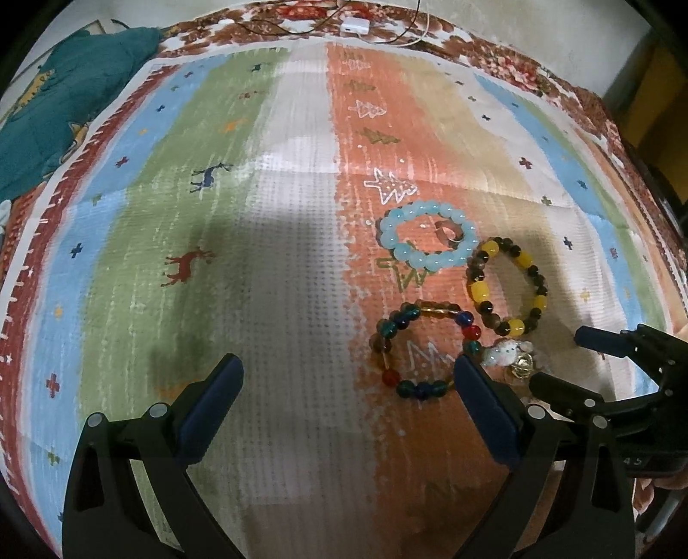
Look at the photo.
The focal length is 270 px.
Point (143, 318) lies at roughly 12 centimetres from the camera.
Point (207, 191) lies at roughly 17 centimetres from the camera.
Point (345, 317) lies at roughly 14 centimetres from the camera.
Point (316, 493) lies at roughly 10 centimetres from the camera.
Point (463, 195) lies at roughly 20 centimetres from the camera.
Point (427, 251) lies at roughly 17 centimetres from the camera.
